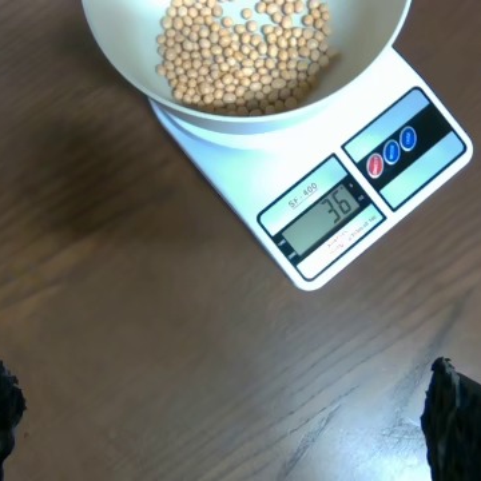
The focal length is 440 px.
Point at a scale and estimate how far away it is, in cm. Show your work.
Location: (321, 181)
Endpoints: (227, 201), (401, 57)
Size in pixels = sqrt((401 - 227)^2 + (201 - 57)^2) = 226 px
Physical size: about 15.3 cm
Depth = focal length * physical size / size in pixels = 440 * 15.3 / 226 = 29.8 cm
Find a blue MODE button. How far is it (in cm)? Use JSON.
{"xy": [406, 134], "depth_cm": 28.9}
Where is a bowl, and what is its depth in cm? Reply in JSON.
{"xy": [365, 22], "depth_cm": 24.0}
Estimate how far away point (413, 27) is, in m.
0.32
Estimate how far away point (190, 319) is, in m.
0.30
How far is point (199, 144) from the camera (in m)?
0.29
